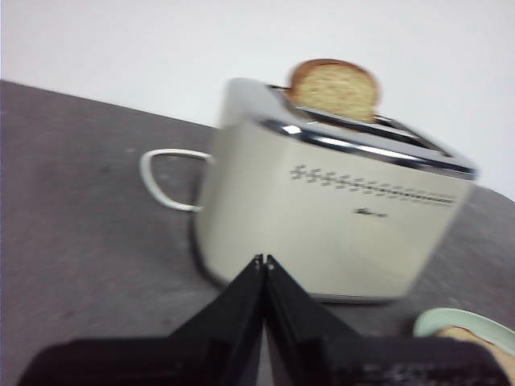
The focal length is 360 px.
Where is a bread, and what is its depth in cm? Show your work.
Location: (333, 86)
Edge pixels: (292, 75), (377, 97)
Apparent size = sqrt((377 - 292)**2 + (97 - 75)**2) = 88 px
Real size ~ 9.5 cm
Depth = focal length * real size / apparent size = 360 * 9.5 / 88 = 38.9 cm
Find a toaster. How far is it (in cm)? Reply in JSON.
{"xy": [352, 201], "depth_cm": 31.4}
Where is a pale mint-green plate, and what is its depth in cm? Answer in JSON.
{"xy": [435, 319], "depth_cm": 40.1}
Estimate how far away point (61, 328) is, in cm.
27.5
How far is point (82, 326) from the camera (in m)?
0.28
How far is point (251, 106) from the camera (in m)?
0.29
